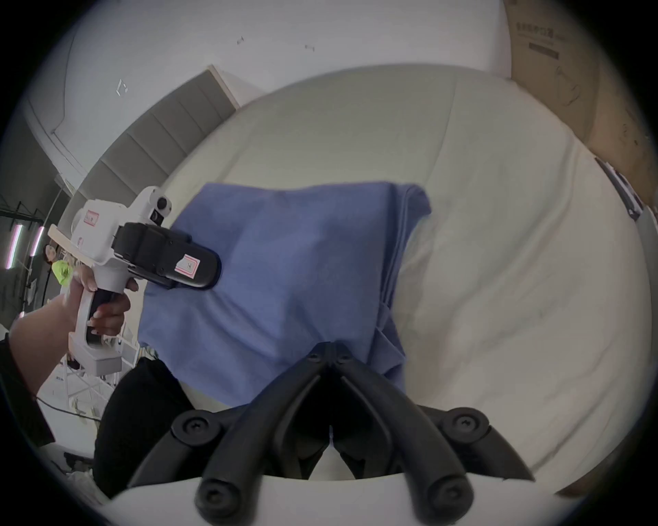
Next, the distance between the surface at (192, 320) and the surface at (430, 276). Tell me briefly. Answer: Roughly 20.3 centimeters in a straight line.
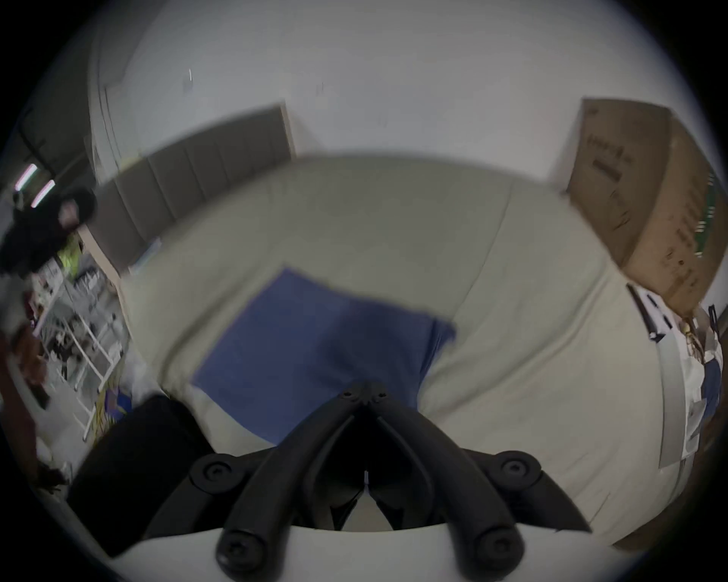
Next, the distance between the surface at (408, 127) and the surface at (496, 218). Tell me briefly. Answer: Roughly 71.6 centimeters in a straight line.
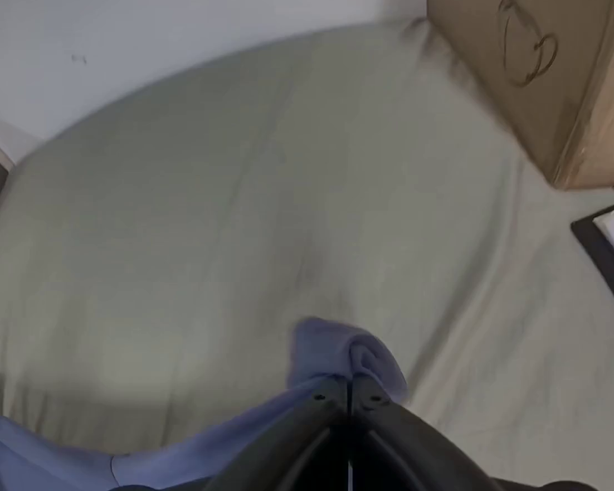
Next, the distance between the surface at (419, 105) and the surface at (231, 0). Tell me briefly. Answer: Roughly 54.4 centimeters in a straight line.
